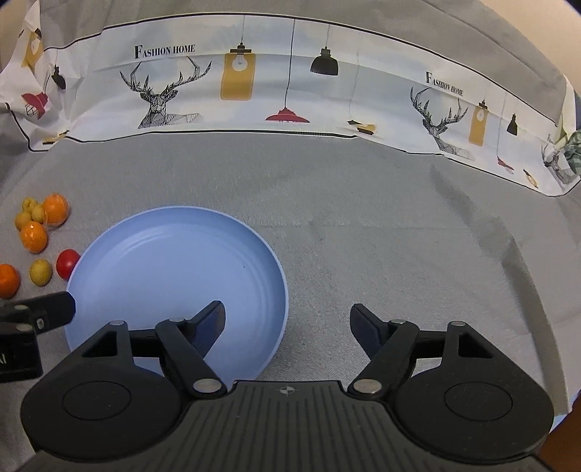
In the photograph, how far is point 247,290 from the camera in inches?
9.31

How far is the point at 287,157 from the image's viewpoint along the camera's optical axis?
0.383 metres

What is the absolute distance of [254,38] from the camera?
1.352 ft

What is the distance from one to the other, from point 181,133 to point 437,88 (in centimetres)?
56.1

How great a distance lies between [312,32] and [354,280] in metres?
0.477

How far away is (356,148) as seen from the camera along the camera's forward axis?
1.396 feet

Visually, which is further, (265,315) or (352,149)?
(352,149)

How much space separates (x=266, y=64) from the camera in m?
0.445

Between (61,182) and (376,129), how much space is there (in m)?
0.549

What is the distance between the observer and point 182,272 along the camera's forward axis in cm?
23.8

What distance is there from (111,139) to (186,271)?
32.3 cm

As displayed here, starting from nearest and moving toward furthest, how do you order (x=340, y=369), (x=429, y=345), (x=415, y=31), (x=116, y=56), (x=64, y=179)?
(x=429, y=345), (x=340, y=369), (x=64, y=179), (x=116, y=56), (x=415, y=31)

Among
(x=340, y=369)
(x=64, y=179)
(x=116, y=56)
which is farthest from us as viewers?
(x=116, y=56)

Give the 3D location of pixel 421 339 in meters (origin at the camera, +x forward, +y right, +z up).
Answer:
(0.081, 0.046, -0.033)

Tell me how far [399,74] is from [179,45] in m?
0.462

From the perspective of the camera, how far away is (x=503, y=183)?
1.597ft

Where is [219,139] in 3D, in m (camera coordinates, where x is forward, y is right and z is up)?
(0.395, -0.108, 0.164)

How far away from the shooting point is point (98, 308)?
19.5cm

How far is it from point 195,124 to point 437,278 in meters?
0.435

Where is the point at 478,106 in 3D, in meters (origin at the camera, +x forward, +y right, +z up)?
(0.515, 0.502, 0.363)

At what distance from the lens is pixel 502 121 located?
1.769ft

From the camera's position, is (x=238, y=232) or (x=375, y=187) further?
(x=375, y=187)

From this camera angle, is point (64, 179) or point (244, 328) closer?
point (244, 328)
